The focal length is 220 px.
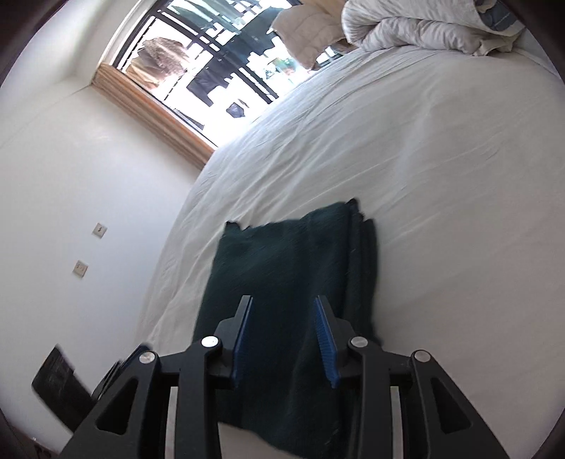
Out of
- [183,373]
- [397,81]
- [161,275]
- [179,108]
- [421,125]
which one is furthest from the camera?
[179,108]

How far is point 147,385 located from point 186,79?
3.45 meters

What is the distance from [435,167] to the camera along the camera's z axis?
0.19m

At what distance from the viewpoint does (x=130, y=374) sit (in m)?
0.05

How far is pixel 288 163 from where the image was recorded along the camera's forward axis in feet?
1.41

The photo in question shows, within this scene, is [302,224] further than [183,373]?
Yes

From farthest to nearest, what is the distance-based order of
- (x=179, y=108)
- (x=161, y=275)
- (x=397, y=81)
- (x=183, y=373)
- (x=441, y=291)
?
(x=179, y=108) → (x=161, y=275) → (x=397, y=81) → (x=441, y=291) → (x=183, y=373)

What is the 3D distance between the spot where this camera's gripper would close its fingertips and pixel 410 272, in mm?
111

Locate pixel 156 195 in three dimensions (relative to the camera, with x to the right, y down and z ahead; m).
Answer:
(-1.142, -0.435, 1.667)

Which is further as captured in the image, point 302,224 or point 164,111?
point 164,111

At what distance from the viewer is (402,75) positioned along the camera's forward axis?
342 millimetres

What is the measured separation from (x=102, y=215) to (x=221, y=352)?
5.655 feet

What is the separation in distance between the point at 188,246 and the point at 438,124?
62.0 cm

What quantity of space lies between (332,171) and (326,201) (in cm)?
6.5

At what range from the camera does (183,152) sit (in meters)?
2.02

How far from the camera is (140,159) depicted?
5.237ft

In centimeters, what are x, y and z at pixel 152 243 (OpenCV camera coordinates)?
(-104.0, -0.3, 149.7)

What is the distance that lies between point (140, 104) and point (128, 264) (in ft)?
5.39

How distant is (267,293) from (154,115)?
7.846 feet

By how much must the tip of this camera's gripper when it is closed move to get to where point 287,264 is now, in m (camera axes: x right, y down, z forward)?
(0.003, -0.015, 0.092)

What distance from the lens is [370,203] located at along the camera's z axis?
230mm

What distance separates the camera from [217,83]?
245.1 centimetres

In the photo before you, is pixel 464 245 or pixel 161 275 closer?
pixel 464 245

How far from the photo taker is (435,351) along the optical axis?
111 millimetres

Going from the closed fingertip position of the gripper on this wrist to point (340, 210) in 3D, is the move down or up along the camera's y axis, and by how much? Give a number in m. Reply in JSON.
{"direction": "up", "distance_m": 0.070}

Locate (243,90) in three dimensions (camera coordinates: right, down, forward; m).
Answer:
(-0.591, -2.256, 2.578)

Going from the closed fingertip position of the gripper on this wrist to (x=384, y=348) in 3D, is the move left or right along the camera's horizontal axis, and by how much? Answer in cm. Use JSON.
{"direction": "right", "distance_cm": 7.7}
